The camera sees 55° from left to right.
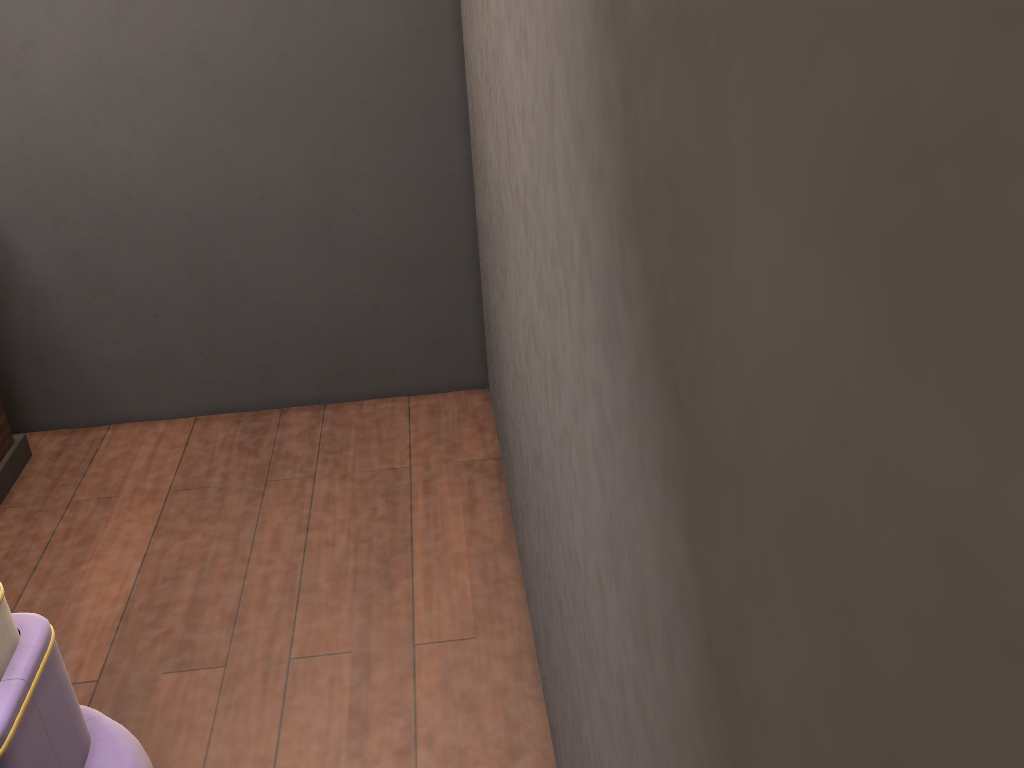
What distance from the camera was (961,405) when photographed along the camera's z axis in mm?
264

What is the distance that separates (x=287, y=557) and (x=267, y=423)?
2.429 ft

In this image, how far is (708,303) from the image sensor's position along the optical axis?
1.649 ft

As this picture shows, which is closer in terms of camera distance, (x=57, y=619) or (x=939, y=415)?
(x=939, y=415)

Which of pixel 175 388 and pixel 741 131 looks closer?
pixel 741 131

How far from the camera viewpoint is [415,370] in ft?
10.588

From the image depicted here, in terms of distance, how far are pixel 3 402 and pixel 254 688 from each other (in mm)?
1592

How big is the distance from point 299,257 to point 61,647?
4.288 feet

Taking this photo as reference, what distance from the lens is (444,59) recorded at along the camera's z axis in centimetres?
278.4

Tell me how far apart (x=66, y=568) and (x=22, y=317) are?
2.964 feet

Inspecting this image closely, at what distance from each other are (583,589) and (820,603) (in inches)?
31.39

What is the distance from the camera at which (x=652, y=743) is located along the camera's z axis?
2.605 ft

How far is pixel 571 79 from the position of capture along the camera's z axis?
0.881 metres

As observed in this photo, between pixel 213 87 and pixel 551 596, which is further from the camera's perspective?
pixel 213 87

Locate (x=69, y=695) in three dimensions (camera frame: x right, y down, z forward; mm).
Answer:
(-757, 533, 1669)

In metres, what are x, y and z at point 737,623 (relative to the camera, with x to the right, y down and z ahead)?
(0.117, 0.124, 0.506)

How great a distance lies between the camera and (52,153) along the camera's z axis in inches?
109.92

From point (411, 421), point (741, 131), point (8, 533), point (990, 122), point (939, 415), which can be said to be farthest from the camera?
point (411, 421)

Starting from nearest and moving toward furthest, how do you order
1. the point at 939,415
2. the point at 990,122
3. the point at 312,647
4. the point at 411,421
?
the point at 990,122, the point at 939,415, the point at 312,647, the point at 411,421

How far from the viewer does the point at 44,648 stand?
62.51 inches

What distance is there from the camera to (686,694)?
2.122 feet

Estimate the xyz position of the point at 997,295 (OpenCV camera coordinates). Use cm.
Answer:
(12.0, -2.2, 24.2)

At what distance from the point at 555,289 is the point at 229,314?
213.7 cm
